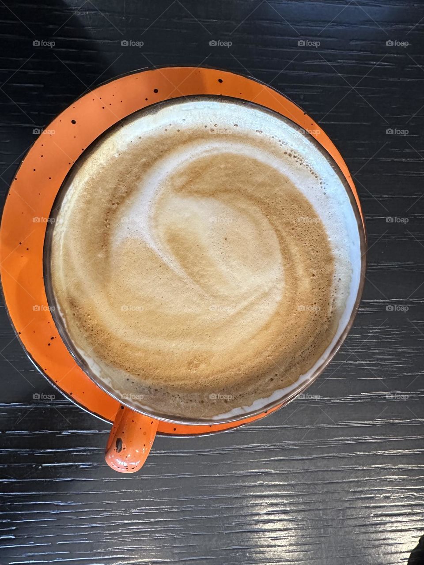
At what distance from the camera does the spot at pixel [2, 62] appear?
Around 0.195 m.
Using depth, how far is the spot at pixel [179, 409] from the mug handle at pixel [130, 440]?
Around 0.019 m.
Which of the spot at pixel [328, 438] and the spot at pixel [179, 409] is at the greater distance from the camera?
The spot at pixel [328, 438].
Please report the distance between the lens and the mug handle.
Around 0.158 m.
